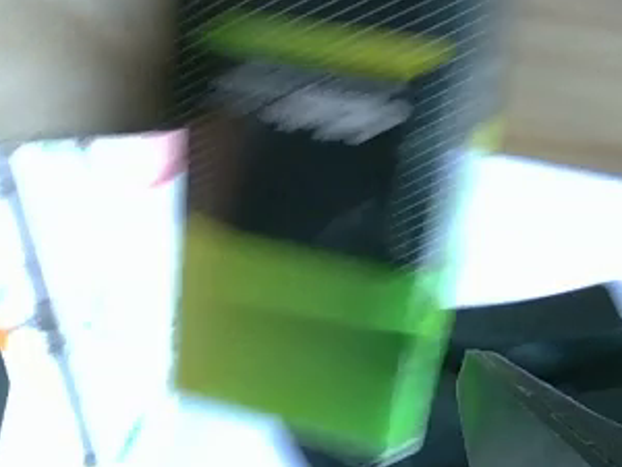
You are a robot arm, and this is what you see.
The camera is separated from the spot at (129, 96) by 5.1 in.
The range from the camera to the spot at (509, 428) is 4.8 in.
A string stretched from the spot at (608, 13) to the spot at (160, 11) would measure 7.1 in.
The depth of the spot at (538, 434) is 4.3 in.
